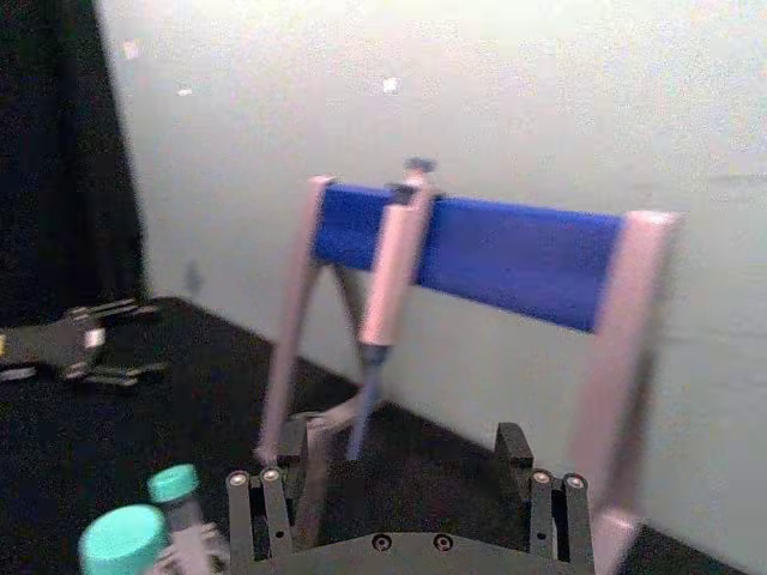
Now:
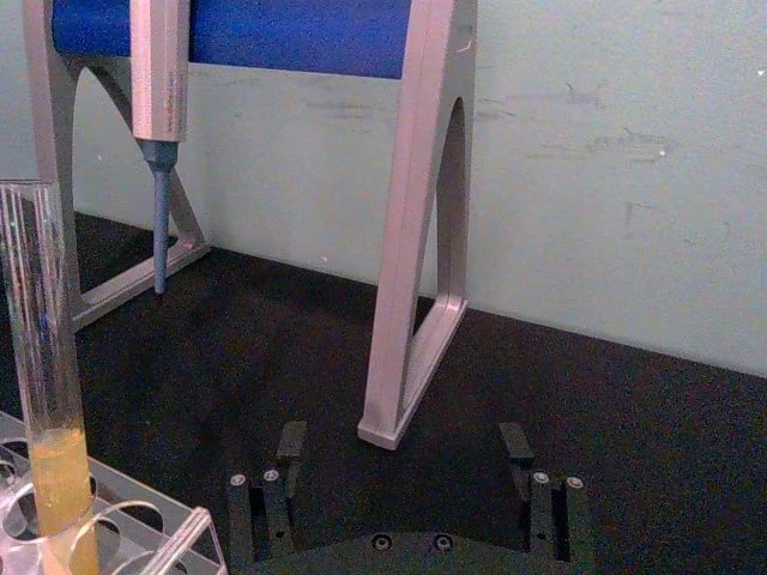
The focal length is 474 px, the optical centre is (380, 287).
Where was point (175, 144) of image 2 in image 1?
[392, 346]
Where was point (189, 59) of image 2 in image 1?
[416, 283]
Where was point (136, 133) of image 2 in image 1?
[364, 336]
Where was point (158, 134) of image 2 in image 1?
[382, 340]
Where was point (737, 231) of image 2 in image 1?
out of view
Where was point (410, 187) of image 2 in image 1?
[596, 429]
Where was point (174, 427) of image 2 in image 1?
out of view
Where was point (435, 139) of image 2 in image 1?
[625, 393]
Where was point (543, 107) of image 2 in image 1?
[738, 343]
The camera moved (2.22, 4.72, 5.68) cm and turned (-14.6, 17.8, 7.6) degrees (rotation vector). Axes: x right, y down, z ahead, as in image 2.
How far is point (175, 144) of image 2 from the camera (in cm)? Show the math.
In image 1: (392, 346)
Lens distortion: small
Without the rotation = (392, 346) rotated by (14.6, -17.8, -7.6) degrees = (240, 232)
Shift in y = 232 - 144 = 88 px
Pixels from centre = 232 - 287 = -55 px
Depth = (focal length * move down - pixels from centre * move ahead) / shift = (474 * 4.72 - (-55) * 5.68) / 88 = (2237.28 - (-312.4)) / 88 = 2549.68 / 88 = 29.0 cm
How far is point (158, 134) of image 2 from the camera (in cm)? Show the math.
In image 1: (382, 340)
Lens distortion: small
Without the rotation = (382, 340) rotated by (14.6, -17.8, -7.6) degrees = (229, 227)
Shift in y = 227 - 134 = 93 px
Pixels from centre = 227 - 287 = -60 px
Depth = (focal length * move down - pixels from centre * move ahead) / shift = (474 * 4.72 - (-60) * 5.68) / 93 = (2237.28 - (-340.8)) / 93 = 2578.08 / 93 = 27.7 cm
